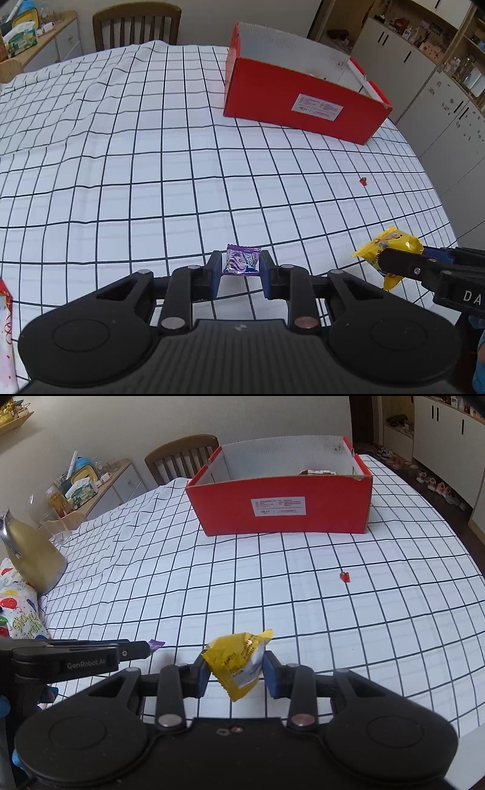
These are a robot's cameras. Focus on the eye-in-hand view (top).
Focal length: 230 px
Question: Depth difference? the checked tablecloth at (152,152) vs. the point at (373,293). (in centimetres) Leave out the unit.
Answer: 20.2

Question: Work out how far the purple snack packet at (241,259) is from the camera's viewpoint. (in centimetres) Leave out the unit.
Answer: 16.4

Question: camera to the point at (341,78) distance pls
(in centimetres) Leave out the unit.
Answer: 44.4

